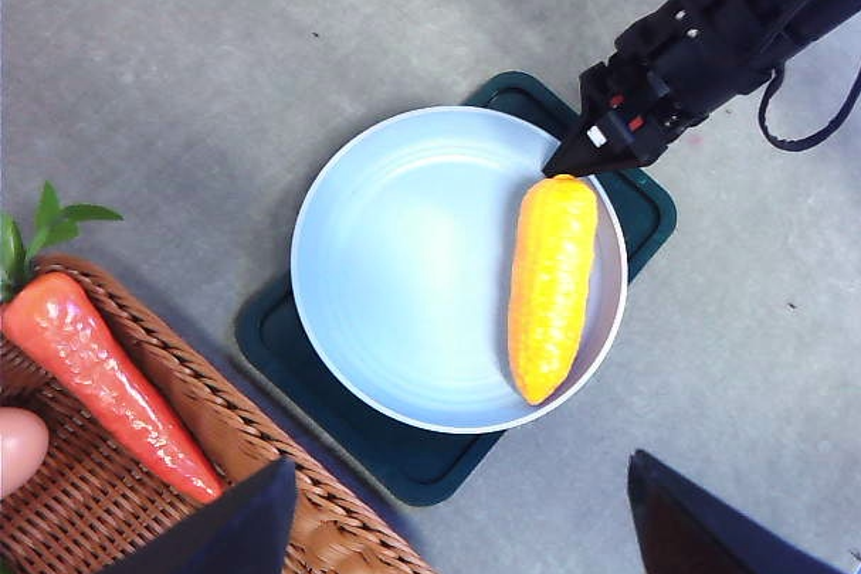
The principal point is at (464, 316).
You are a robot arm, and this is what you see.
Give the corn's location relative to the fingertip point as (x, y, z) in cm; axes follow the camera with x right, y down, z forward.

(5.6, -9.4, 26.4)

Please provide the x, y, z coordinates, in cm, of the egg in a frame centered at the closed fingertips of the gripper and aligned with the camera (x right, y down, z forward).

(-21.9, 2.6, 19.6)

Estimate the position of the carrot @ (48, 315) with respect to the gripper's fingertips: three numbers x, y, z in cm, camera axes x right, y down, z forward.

(-19.1, -3.0, 17.3)

